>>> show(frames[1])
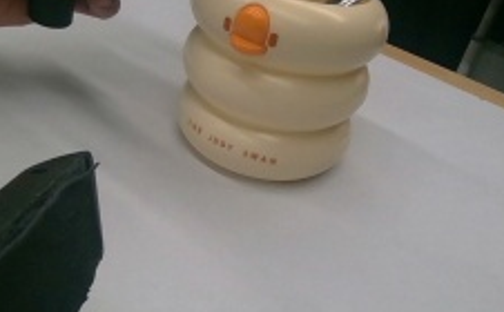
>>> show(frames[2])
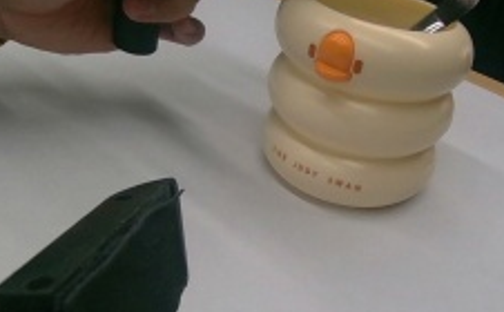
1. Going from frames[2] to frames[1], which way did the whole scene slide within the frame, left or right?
left
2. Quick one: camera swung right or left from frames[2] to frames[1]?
right
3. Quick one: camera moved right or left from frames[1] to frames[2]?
left
